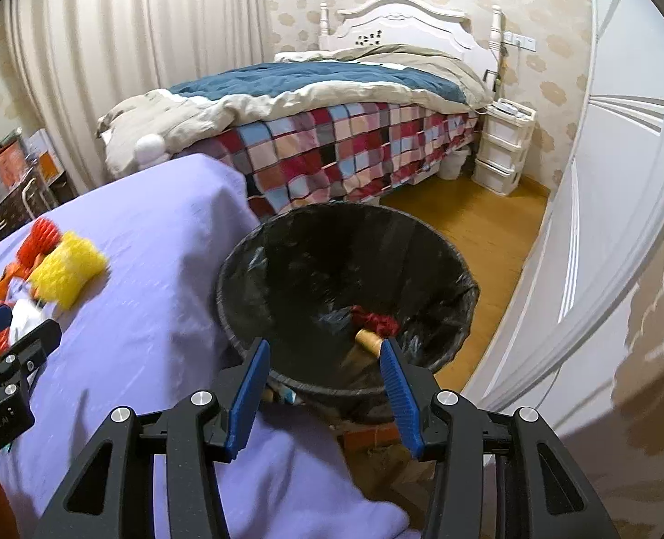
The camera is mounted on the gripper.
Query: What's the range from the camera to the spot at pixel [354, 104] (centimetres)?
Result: 71.2cm
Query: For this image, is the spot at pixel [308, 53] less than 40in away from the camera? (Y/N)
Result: N
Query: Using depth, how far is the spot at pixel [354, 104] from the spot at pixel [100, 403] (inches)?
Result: 33.1in
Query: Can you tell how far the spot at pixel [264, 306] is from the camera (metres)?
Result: 0.320m
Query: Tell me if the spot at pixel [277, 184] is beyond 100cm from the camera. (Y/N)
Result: N
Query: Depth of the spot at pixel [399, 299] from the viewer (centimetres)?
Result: 38.8cm
